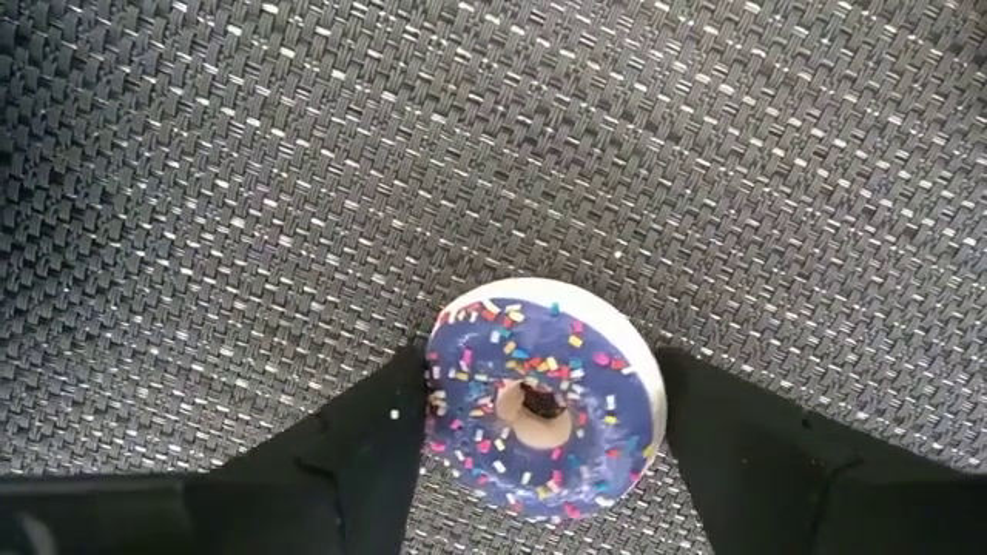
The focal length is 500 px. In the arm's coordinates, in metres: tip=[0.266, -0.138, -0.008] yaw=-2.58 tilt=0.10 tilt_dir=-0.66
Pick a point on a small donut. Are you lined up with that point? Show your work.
Small donut: at (546, 401)
Where the gripper would land: (546, 370)
Error right in the picture: about -0.001 m
Error up in the picture: about 0.001 m
Picture right, in the arm's axes = (cos(yaw), sin(yaw)) = (cos(-2.58), sin(-2.58)) = (-0.846, -0.533)
Picture up, in the arm's axes = (-sin(yaw), cos(yaw)) = (0.533, -0.846)
Move = error right * picture right + error up * picture up = -0.001 * (-0.846, -0.533) + 0.001 * (0.533, -0.846) = (0.001, 0.000) m
Target = tip + move = (0.266, -0.138) + (0.001, 0.000) = (0.267, -0.138) m
Length of the move = sqrt(0.001^2 + 0.000^2) = 0.001 m
Lined up (within 0.02 m)? 0.001 < 0.02, so yes
